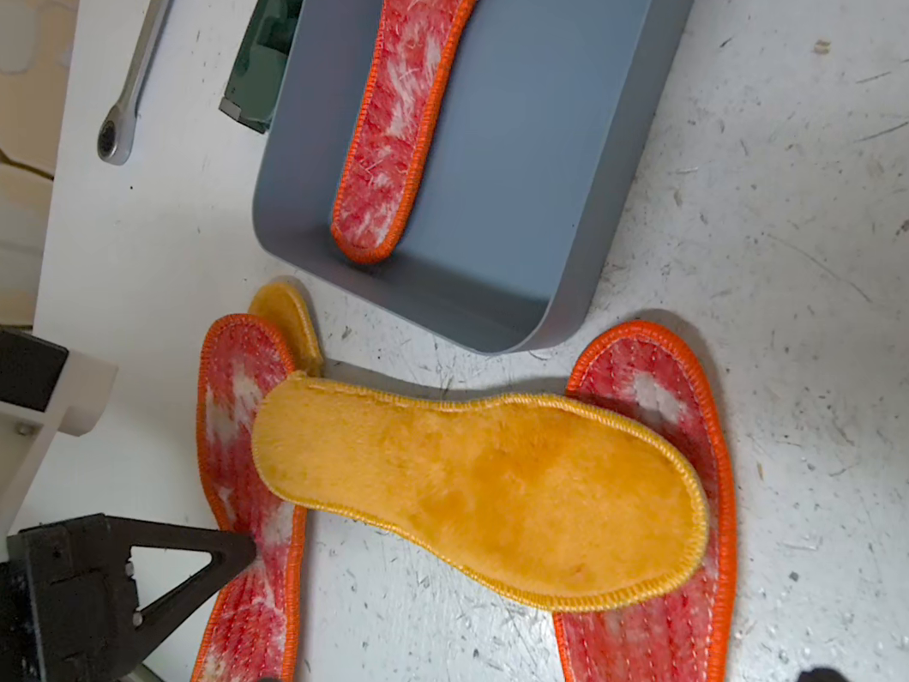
If the aim is to nudge the silver ratchet wrench at (116, 132) so it ends up nearer the yellow-side-up insole at (545, 493), should the gripper contact the silver ratchet wrench at (116, 132) on its right or left side from the camera's perspective?
Left.
In the image, which direction should the yellow-side-up insole at (545, 493) be nudged to increase its distance from the silver ratchet wrench at (116, 132), left or right?
Right.
